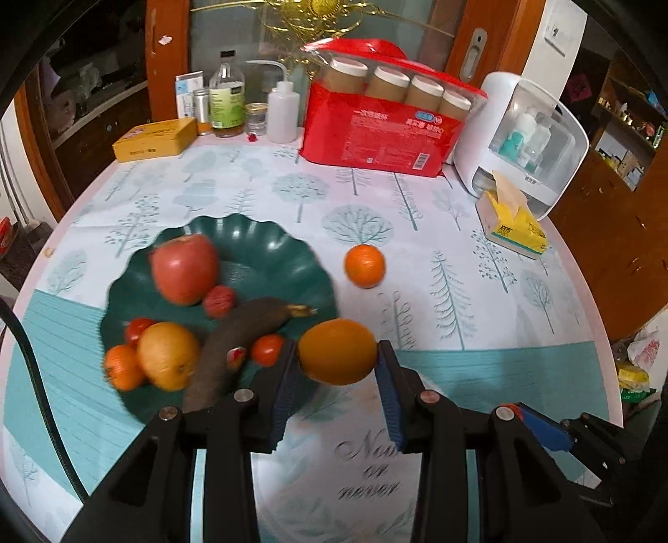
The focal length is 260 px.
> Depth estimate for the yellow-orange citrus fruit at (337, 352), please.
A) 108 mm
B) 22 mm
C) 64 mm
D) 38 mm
A
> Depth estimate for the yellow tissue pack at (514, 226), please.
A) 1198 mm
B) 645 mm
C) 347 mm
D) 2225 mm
C
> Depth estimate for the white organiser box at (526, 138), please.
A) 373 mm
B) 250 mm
A
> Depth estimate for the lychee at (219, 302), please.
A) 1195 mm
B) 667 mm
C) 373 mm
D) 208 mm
D
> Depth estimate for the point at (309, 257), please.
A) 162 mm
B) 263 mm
B
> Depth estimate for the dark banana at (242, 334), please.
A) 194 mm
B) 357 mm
A
